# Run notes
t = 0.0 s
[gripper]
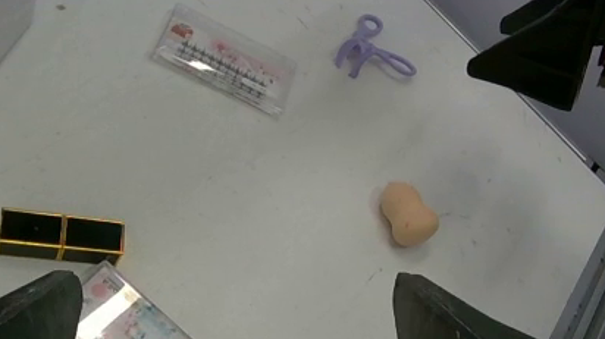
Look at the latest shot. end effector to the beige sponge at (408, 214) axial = 21.9 centimeters
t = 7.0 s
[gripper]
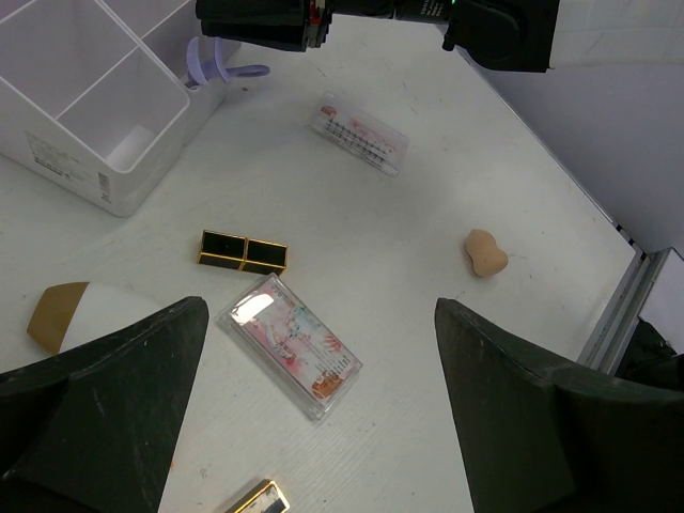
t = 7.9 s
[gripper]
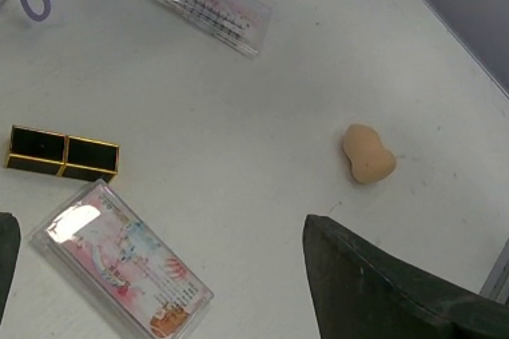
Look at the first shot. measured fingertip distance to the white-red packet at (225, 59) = 38.6 centimeters
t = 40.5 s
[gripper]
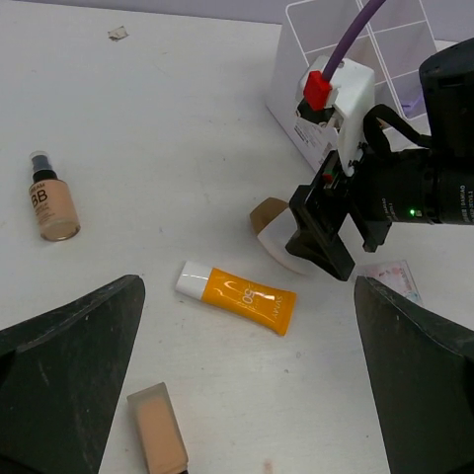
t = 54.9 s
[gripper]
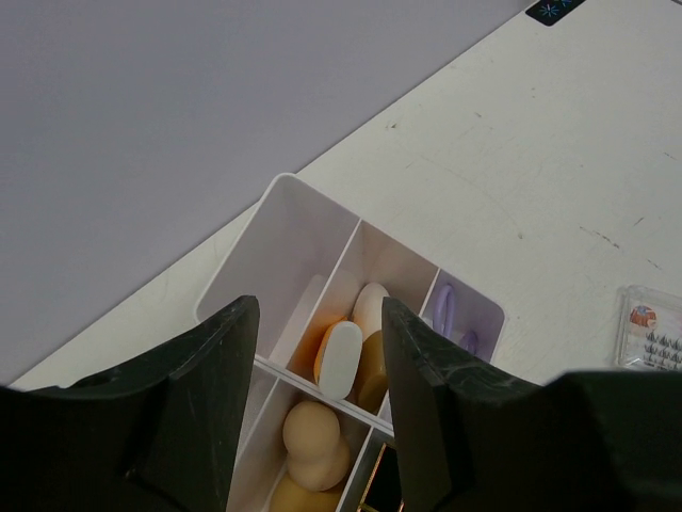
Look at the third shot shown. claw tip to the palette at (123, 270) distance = 20.7 centimeters
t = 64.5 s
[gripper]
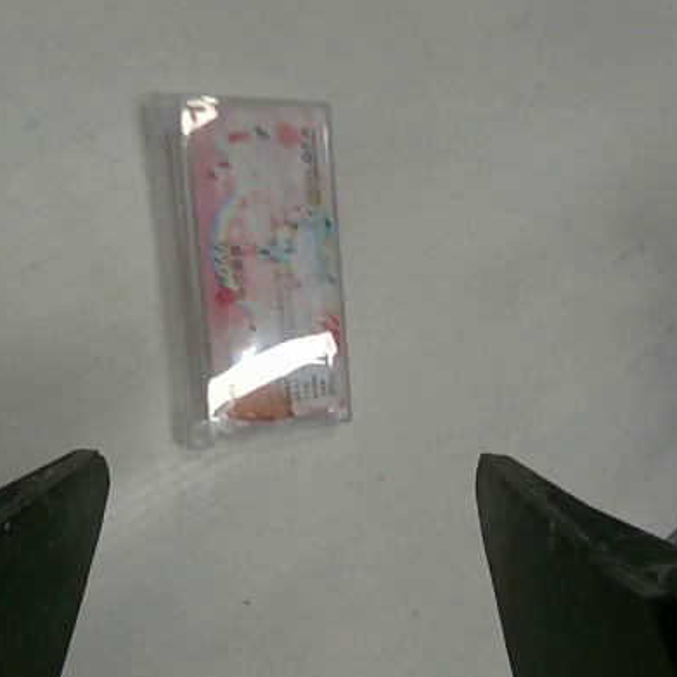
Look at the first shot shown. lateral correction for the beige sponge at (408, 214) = right
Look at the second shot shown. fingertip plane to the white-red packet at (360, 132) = 35.6 centimeters
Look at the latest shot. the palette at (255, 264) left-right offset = left: 1.5 centimeters
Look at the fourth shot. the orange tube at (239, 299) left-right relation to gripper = left
